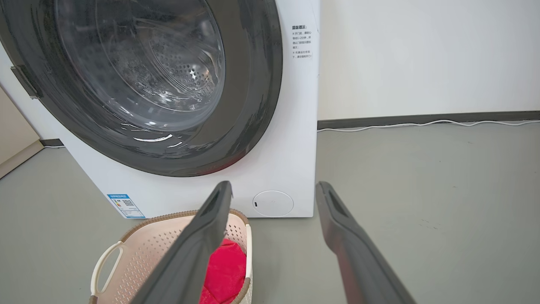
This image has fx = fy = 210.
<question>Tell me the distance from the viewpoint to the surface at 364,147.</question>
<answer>From where the picture was taken, the surface at 364,147 is about 95.9 cm away.</answer>
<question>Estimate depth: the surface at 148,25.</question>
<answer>The distance from the camera to the surface at 148,25 is 40.0 cm.</answer>
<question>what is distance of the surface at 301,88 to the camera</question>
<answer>Along the camera's viewing axis, the surface at 301,88 is 42.5 cm out.</answer>
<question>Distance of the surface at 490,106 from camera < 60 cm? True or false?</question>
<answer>False</answer>
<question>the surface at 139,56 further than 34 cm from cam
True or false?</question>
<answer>True</answer>
